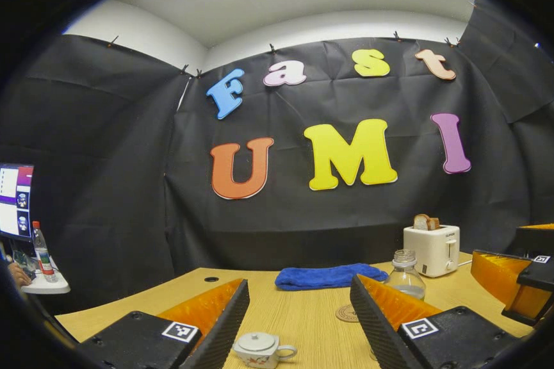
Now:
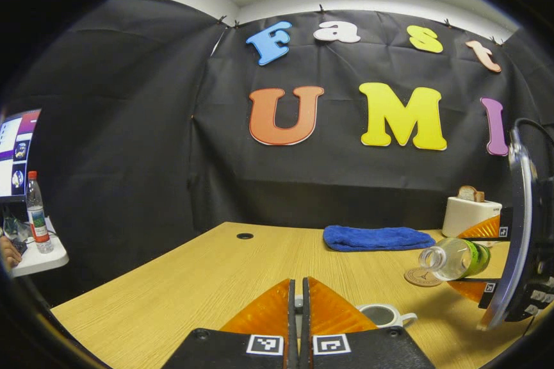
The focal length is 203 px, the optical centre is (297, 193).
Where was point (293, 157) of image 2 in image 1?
[251, 208]
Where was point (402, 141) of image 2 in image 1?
[349, 181]
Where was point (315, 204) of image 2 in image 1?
[273, 248]
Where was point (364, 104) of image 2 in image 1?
[309, 150]
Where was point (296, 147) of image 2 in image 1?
[252, 199]
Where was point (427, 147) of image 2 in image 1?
[376, 182]
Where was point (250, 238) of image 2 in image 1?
[215, 281]
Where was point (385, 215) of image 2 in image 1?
[341, 253]
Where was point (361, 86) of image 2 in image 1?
[306, 131]
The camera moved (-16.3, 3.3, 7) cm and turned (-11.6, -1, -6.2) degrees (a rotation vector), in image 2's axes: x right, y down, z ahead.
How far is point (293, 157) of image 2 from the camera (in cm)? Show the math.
In image 1: (251, 208)
Lens distortion: too large to triangulate
Depth by eye ≈ 75.6 cm
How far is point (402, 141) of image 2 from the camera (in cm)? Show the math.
In image 1: (349, 181)
Lens distortion: too large to triangulate
Depth by eye ≈ 65.5 cm
